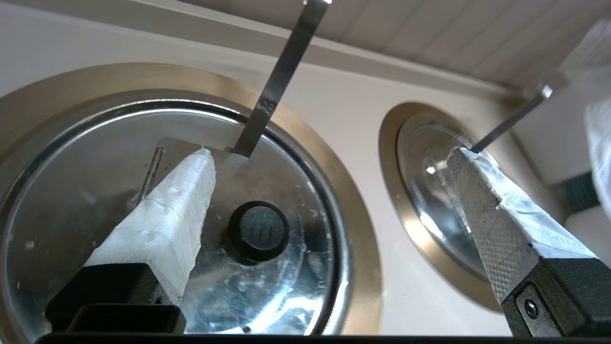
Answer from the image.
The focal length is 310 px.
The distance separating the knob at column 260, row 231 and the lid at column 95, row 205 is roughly 10.6 centimetres.
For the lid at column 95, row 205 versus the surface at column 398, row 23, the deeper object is the surface at column 398, row 23.
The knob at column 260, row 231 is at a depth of 22.3 centimetres.
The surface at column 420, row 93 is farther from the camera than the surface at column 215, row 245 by 26.9 centimetres.
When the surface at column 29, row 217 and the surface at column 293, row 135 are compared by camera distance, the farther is the surface at column 293, row 135.
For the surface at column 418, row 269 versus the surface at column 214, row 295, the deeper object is the surface at column 418, row 269.
